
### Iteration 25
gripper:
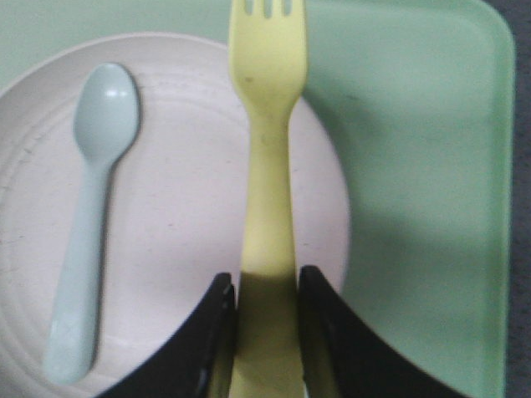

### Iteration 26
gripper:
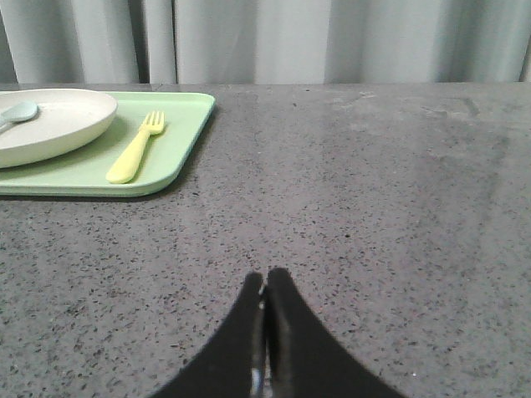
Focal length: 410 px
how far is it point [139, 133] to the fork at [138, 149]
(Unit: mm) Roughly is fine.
That's roughly 38 millimetres.

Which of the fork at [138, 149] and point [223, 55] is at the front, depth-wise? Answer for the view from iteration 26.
The fork at [138, 149], by the look of it.

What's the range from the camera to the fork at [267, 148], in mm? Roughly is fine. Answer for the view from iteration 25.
123 millimetres from the camera.

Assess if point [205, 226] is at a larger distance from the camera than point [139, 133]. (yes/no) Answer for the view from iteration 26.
no

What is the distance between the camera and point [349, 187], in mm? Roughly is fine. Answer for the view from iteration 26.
It's roughly 332 millimetres from the lens.

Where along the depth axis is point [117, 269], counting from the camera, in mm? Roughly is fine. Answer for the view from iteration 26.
About 244 millimetres from the camera.

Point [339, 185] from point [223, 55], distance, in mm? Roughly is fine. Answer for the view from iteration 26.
About 388 millimetres, straight-line.

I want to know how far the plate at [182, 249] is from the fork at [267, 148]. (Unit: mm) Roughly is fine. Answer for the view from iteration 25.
112 millimetres or so.

